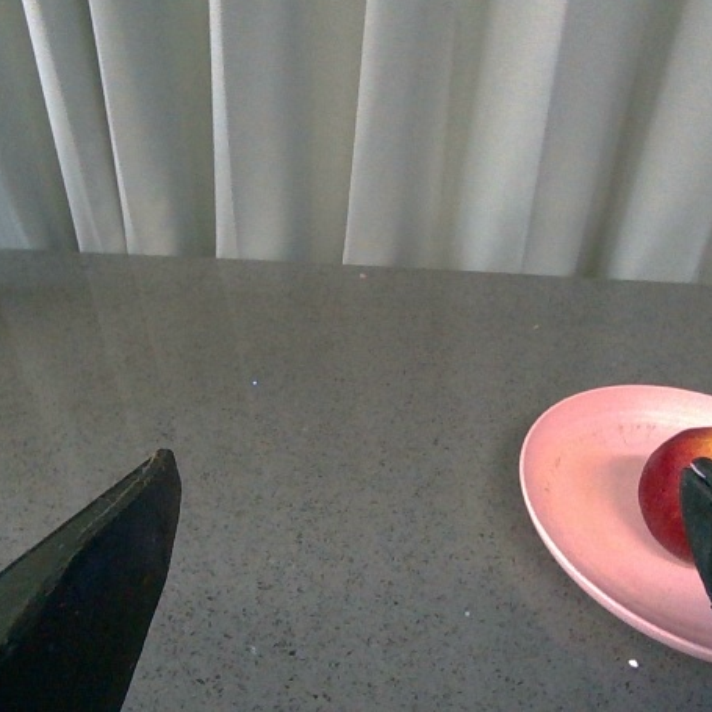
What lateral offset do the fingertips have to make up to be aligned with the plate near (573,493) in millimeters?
130 millimetres right
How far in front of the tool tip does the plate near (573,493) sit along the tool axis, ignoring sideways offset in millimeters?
234 millimetres
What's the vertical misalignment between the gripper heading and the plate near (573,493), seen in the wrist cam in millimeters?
226 millimetres down
